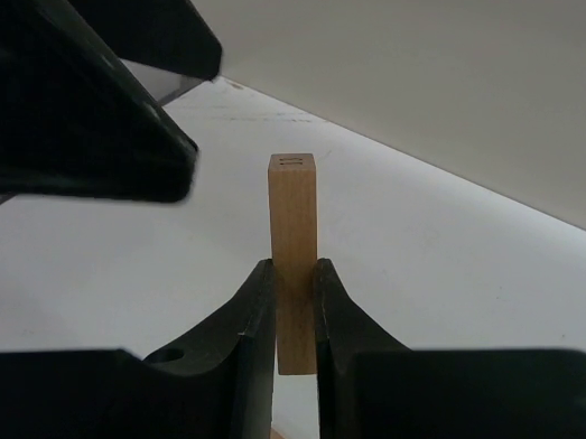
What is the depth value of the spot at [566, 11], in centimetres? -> 40.3 centimetres
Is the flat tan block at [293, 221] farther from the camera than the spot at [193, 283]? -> no
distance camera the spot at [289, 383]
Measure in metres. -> 0.419 metres
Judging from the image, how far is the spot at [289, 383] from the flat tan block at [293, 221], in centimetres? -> 31.9 centimetres
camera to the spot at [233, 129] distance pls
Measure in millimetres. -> 690 millimetres
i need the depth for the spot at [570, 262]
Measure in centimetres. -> 49.6 centimetres
